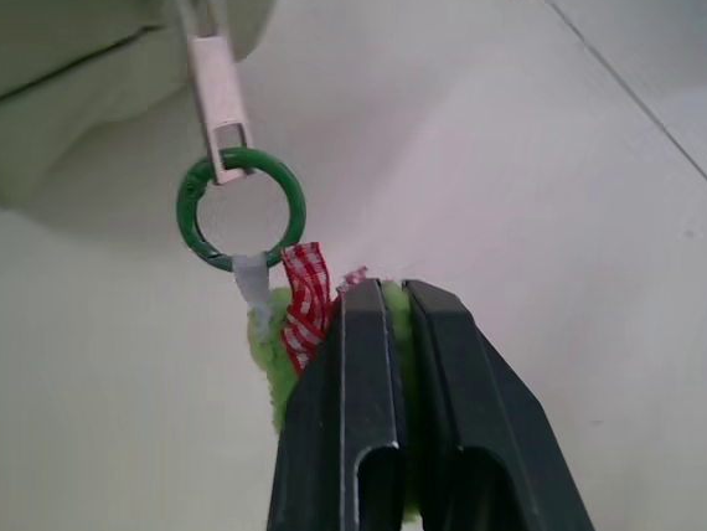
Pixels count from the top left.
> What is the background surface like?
It is a smooth, pale, whitish surface with a thin dark line across one corner.
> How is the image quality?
Dim and slightly soft
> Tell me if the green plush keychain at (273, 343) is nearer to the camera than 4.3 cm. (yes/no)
No
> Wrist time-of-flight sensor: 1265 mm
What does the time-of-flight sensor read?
The time-of-flight sensor reads 1265 mm.
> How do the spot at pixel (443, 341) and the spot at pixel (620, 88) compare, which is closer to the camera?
The spot at pixel (443, 341)
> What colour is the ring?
The ring is green.
